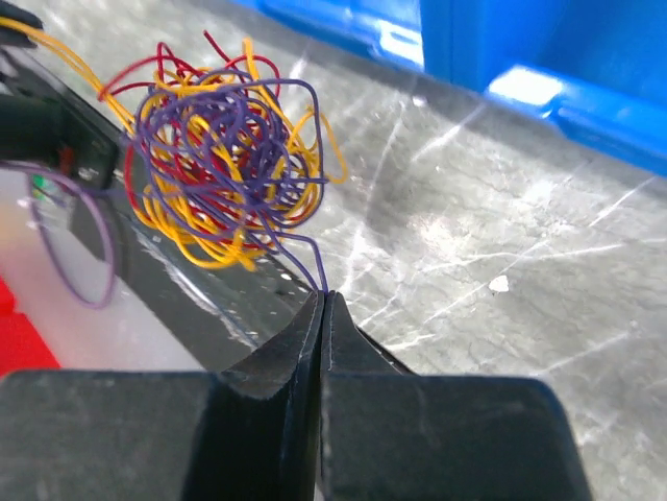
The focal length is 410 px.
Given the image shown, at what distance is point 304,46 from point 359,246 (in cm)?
13.0

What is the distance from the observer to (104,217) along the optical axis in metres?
0.383

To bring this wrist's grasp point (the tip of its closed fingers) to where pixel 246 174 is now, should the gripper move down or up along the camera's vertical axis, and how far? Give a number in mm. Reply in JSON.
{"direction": "up", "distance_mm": 48}

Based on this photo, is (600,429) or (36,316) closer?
(600,429)

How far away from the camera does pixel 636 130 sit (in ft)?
0.425

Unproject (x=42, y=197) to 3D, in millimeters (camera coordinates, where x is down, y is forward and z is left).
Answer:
(-56, 446, 330)

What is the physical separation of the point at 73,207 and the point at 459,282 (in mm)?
392

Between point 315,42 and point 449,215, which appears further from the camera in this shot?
point 315,42

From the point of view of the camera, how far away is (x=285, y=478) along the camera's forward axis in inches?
2.57

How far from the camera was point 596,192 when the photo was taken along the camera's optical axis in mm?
184

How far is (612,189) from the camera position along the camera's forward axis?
0.180 metres

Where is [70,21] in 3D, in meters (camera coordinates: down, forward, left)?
(-0.218, 0.390, 0.261)

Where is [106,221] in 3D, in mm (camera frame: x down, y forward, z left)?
(-25, 382, 221)

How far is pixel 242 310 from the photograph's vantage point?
0.306 m

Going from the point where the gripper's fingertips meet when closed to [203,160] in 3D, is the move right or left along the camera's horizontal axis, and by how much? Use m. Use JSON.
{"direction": "left", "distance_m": 0.045}

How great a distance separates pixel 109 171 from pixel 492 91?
1.141 ft

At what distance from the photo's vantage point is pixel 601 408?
0.192 m

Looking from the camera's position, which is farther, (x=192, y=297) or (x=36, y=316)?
(x=36, y=316)

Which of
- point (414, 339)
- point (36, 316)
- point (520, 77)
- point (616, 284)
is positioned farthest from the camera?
point (36, 316)

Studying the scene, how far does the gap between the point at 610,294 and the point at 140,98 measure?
0.367m

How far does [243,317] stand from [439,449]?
29.0cm

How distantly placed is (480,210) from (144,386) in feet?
0.658

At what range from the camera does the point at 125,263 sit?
1.228 feet

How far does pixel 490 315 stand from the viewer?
0.214 m

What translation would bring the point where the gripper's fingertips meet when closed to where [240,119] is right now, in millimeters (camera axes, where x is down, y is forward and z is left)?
(-67, 3, 33)

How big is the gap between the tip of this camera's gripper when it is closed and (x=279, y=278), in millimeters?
142

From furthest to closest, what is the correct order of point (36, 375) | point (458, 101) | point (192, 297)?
1. point (192, 297)
2. point (458, 101)
3. point (36, 375)
